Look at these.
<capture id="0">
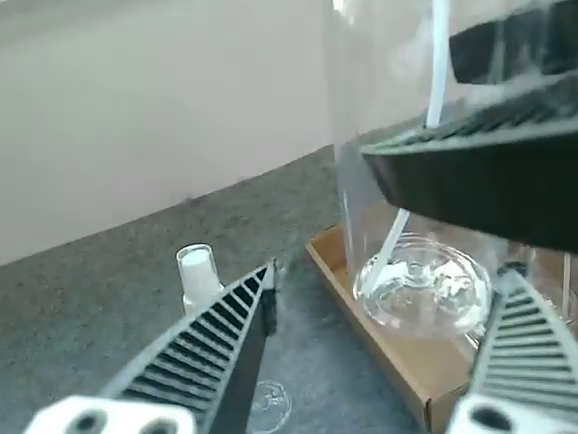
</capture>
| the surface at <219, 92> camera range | 0.449m. |
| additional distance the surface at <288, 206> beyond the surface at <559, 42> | 0.349m. |
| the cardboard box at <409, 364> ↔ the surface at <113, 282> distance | 0.272m. |
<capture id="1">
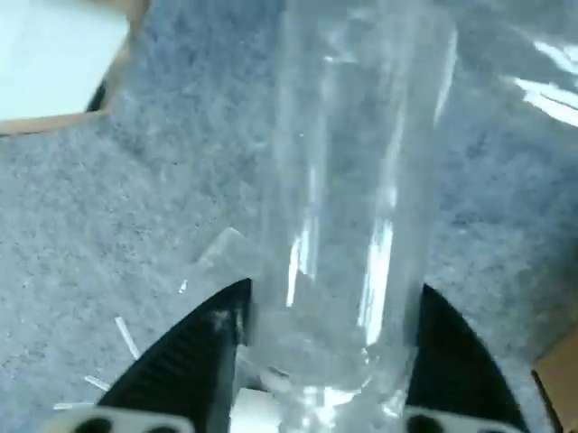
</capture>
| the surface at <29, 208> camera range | 0.196m. |
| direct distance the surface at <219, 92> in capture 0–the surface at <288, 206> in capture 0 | 0.134m. |
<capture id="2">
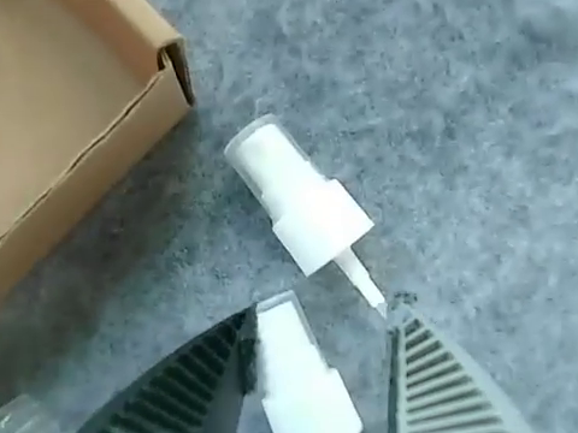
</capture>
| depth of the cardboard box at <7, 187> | 0.156m. |
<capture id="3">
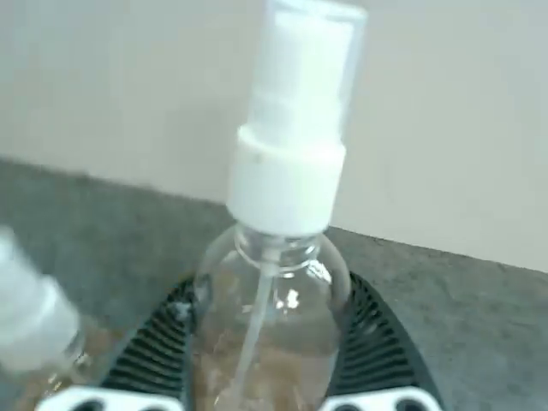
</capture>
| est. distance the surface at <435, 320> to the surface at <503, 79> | 0.162m. |
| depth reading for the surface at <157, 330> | 0.092m. |
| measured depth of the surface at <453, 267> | 0.309m. |
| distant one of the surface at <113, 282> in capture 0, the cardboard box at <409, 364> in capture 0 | The surface at <113, 282> in capture 0. |
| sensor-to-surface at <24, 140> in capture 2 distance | 0.158m. |
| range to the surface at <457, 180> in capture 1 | 0.160m. |
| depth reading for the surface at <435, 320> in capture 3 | 0.268m. |
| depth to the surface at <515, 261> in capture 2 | 0.159m. |
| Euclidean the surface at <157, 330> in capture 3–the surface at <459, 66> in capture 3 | 0.228m. |
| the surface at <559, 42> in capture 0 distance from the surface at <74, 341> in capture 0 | 0.395m. |
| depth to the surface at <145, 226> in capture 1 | 0.189m. |
